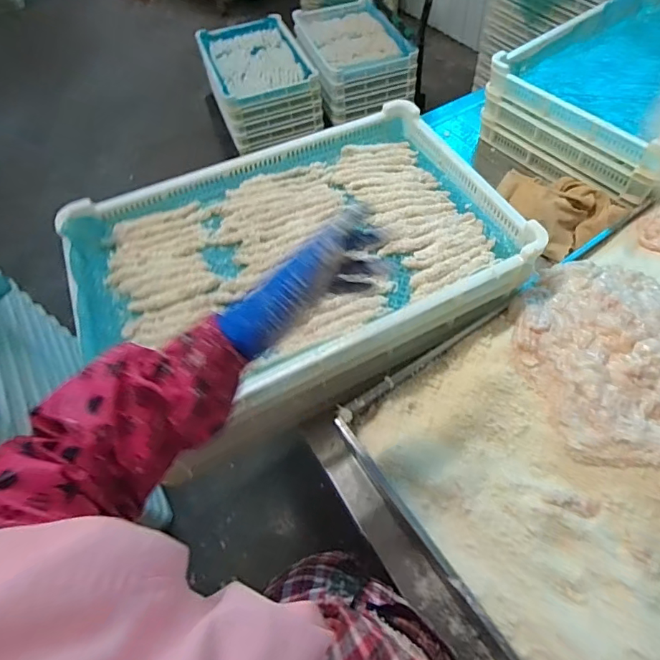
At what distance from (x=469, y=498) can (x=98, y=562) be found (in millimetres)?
394

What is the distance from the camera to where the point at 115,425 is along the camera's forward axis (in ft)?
1.123

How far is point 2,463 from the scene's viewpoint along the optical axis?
1.107 ft

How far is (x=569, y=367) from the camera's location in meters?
0.563

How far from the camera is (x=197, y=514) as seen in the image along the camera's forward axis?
4.781ft

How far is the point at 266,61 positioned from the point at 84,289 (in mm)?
1810

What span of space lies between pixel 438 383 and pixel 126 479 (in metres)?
0.397

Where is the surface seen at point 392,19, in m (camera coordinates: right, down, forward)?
(0.298, -1.485, 2.013)

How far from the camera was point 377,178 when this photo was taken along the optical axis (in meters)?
0.727

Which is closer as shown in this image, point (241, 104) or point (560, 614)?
point (560, 614)

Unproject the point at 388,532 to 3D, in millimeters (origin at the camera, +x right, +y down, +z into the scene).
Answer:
(76, 245, 593)

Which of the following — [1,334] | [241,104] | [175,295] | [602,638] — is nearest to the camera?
[602,638]

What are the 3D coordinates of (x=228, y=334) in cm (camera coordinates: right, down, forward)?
(-7.5, 0.1, 35.5)

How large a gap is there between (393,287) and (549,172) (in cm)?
51.4

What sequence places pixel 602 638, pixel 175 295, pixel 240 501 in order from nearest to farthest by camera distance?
pixel 602 638 < pixel 175 295 < pixel 240 501

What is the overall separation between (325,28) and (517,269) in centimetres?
206.5

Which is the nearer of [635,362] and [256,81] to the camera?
[635,362]

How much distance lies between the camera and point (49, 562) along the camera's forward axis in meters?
0.239

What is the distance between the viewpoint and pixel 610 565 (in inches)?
18.99

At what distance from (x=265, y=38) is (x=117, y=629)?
240.8 centimetres

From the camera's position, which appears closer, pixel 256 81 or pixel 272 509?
pixel 272 509

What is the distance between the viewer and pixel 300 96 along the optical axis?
1895 millimetres

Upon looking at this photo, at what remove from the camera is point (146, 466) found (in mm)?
360
